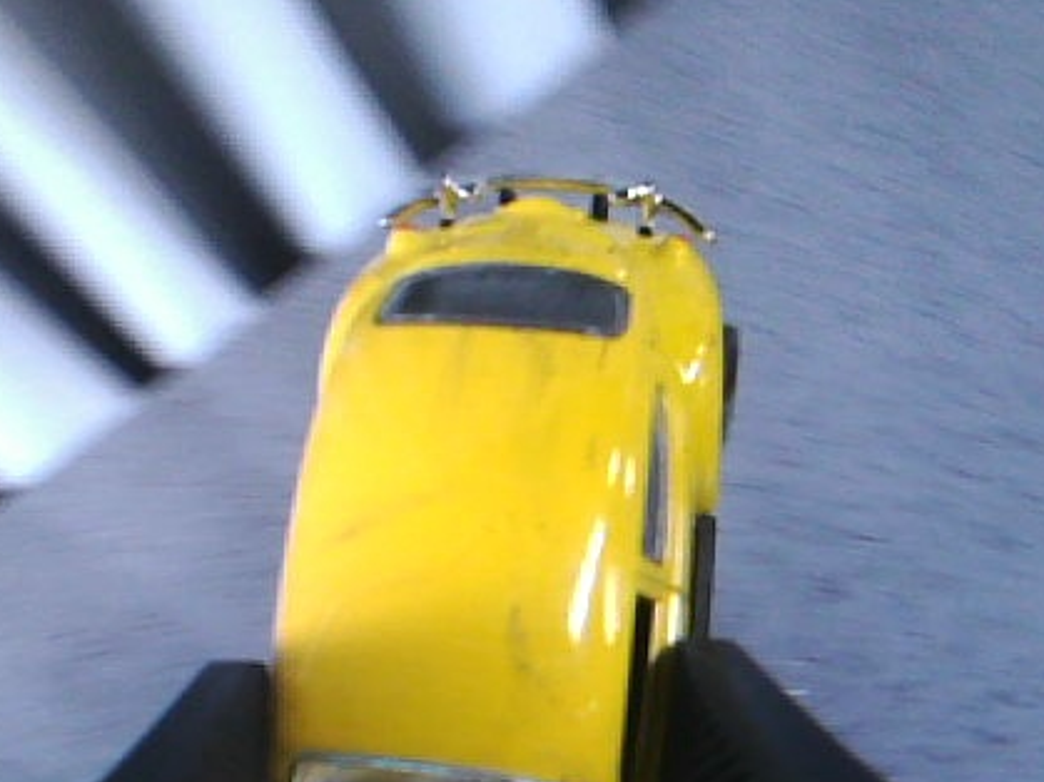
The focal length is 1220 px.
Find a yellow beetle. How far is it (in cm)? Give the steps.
Location: (497, 554)
Edge pixels: (278, 614), (674, 642)
Apparent size = √((674 − 278)² + (642 − 614)²) = 397 px
Physical size ≈ 3.6 cm
Depth = focal length × physical size ÷ apparent size = 1220 × 3.6 ÷ 397 = 11.1 cm
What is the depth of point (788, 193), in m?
0.42
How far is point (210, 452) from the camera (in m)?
0.45
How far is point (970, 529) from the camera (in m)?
0.34
